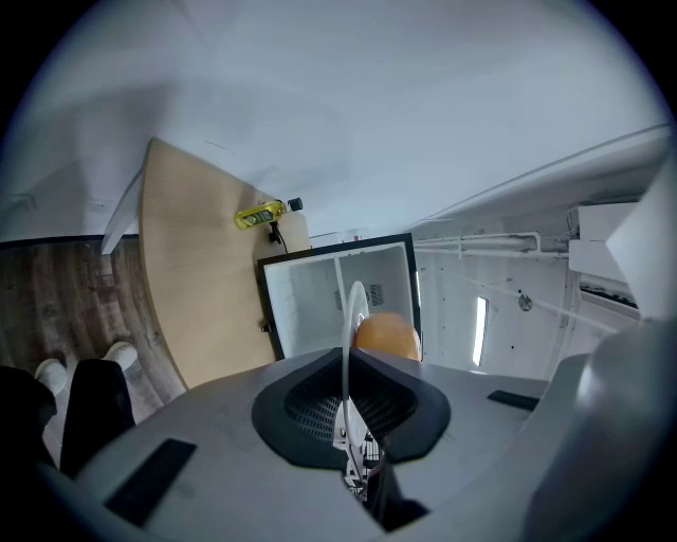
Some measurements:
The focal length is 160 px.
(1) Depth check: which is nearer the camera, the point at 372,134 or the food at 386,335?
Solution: The food at 386,335
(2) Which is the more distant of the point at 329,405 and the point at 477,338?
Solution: The point at 477,338
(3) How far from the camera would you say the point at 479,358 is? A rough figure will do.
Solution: 1.76 meters
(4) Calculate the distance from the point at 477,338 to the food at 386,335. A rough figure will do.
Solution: 2.81 meters
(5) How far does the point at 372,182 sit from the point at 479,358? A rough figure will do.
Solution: 2.82 meters
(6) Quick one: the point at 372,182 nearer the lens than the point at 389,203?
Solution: Yep
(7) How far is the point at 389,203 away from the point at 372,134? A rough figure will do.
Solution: 0.76 meters
